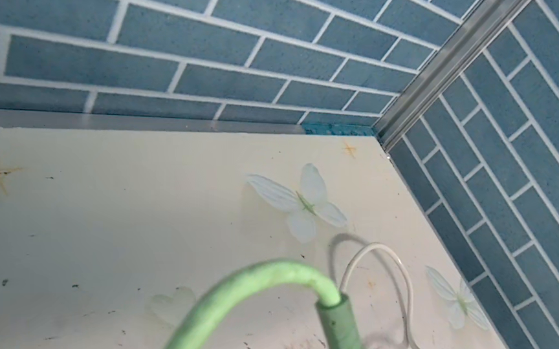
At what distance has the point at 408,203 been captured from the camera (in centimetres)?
58.2

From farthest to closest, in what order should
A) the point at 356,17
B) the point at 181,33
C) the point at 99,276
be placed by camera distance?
the point at 356,17 > the point at 181,33 > the point at 99,276

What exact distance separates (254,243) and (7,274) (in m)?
0.174

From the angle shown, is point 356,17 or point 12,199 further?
point 356,17

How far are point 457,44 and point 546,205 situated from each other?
0.237 meters

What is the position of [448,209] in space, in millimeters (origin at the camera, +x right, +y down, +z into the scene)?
(259, 50, 633)

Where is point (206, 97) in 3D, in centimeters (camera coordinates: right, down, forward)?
(-6.6, -6.5, 47.2)

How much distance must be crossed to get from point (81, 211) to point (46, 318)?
78mm

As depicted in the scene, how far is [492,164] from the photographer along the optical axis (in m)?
0.581

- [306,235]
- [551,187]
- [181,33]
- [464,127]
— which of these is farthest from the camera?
[464,127]

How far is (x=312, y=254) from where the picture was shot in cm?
42.3

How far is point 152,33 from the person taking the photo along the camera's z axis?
1.266 ft

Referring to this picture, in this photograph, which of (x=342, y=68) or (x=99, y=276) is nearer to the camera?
(x=99, y=276)

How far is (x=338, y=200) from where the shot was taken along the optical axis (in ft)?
1.628

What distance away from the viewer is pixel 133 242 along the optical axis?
33.7 cm

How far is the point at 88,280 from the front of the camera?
30.3cm

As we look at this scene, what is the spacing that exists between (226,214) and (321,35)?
0.201 m

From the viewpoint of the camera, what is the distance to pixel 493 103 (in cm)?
57.9

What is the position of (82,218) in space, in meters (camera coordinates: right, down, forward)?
(-0.130, 0.032, 0.330)

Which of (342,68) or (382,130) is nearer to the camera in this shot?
(342,68)

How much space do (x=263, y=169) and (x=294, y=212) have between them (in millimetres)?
52

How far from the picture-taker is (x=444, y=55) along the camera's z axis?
60.7cm

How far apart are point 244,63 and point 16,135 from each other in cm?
19.5
